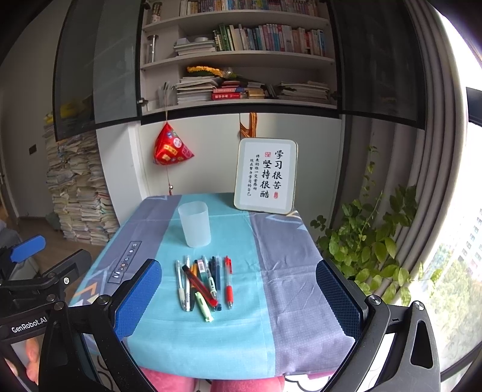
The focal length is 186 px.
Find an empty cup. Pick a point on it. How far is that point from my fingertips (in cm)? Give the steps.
Where the fingertips would meet: at (240, 257), depth ≈ 12.9 cm
Empty cup: at (194, 224), depth ≈ 42.2 cm
Forward = object depth − fingertip depth = 42.2 − 12.9 = 29.3 cm
Right of the fingertips ≈ -10.6 cm
Down from the fingertips ≈ 0.8 cm
Straight-line distance = √(forward² + right² + down²) = √(29.3² + (-10.6)² + 0.8²) = 31.2 cm
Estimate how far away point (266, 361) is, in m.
0.204
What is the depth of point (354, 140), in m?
0.809
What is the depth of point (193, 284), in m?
0.333
